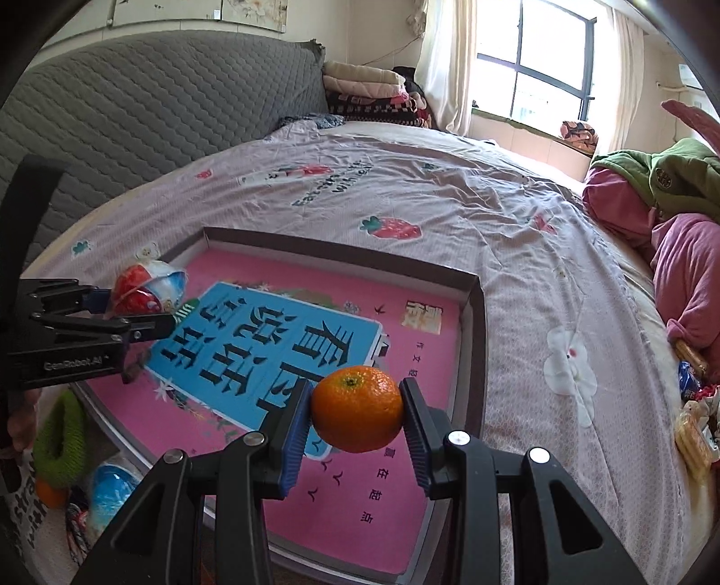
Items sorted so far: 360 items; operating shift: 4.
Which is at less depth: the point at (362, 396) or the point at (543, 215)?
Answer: The point at (362, 396)
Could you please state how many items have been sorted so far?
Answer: 360 items
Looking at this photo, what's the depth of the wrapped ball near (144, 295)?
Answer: 14.5 centimetres
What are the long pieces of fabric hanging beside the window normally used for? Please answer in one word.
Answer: Shading
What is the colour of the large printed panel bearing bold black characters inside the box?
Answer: The panel is blue.
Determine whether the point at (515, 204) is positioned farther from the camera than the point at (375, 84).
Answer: No
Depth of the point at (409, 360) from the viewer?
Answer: 18.6 centimetres
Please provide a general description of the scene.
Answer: The photo shows a bedroom in which a shallow box with a printed base rests on a bed covered with a patterned sheet. One gripper holds a round fruit over the box, while another at the left holds a colourfully wrapped item. A padded headboard, folded bedding and a bright window are visible in the background.
